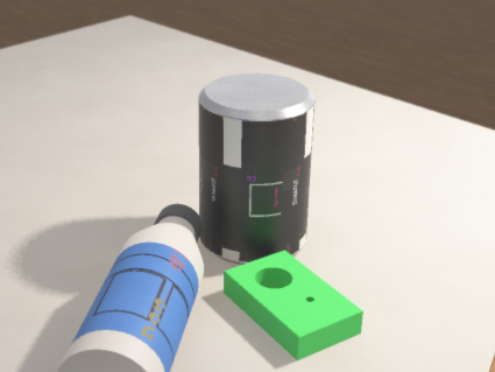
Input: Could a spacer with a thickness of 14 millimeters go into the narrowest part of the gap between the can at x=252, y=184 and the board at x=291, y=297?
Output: No.
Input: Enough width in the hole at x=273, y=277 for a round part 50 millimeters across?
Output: No.
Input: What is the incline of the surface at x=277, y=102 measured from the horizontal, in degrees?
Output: 0
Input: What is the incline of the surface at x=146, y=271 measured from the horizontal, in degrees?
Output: 6
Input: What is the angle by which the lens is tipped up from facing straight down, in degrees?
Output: 62
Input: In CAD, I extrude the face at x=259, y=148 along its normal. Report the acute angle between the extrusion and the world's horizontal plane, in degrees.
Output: 0
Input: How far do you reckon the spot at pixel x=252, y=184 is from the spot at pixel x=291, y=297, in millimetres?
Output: 76
